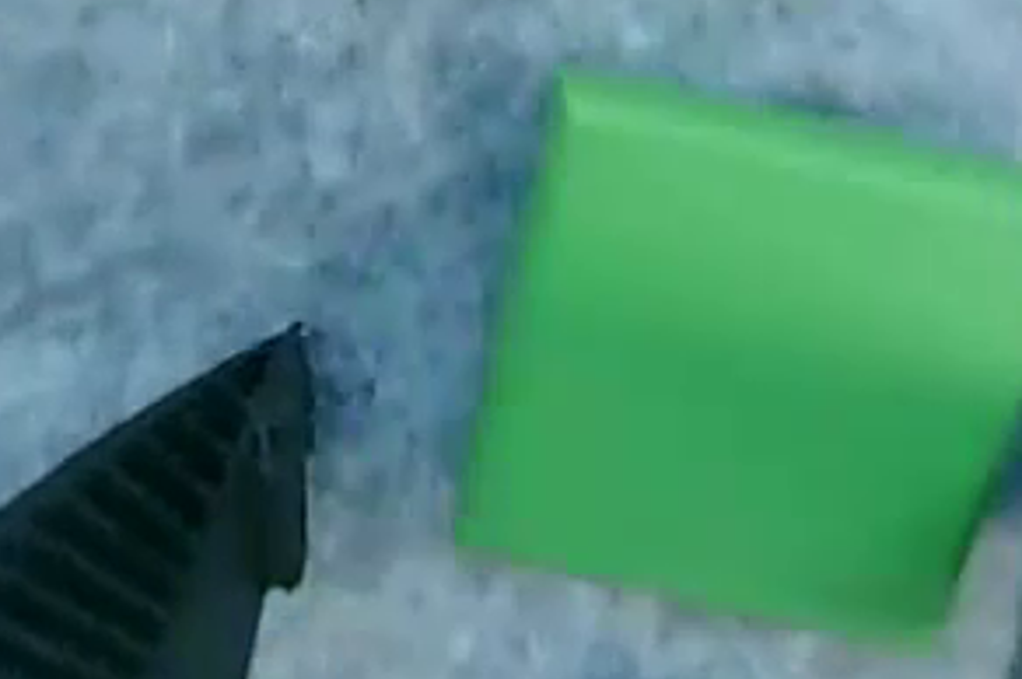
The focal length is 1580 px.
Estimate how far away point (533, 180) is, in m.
0.10
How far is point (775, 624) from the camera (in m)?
0.12
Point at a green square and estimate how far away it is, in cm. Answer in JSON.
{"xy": [775, 320], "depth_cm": 10.4}
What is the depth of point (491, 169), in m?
0.11
